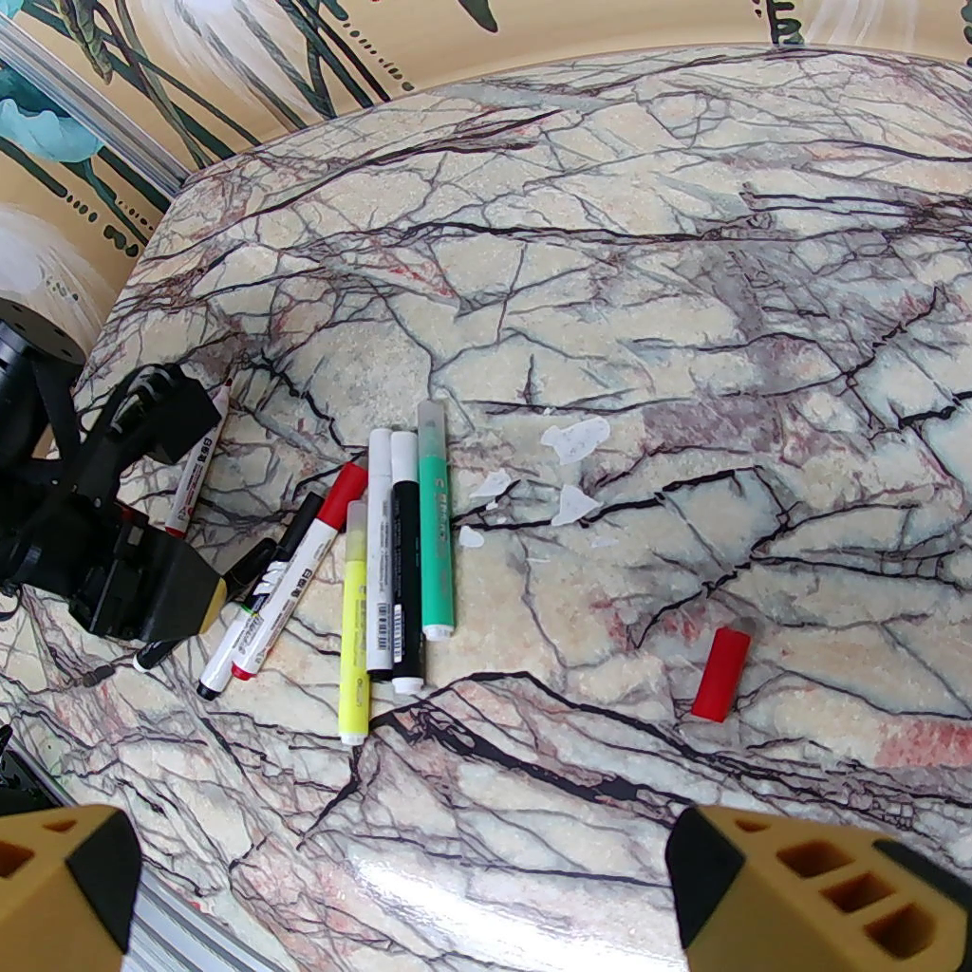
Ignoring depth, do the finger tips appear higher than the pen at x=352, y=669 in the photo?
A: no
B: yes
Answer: A
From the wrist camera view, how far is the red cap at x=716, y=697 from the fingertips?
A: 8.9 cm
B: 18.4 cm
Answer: B
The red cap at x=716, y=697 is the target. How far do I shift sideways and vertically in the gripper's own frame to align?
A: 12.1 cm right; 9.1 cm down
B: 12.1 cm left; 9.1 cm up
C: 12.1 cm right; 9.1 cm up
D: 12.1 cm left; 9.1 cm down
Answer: A
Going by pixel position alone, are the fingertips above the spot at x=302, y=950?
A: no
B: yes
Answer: B
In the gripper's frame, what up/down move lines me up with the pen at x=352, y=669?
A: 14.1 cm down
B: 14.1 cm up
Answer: A
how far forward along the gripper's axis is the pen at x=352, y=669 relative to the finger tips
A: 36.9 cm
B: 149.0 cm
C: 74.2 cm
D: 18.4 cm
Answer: D
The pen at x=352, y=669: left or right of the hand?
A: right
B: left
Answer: B
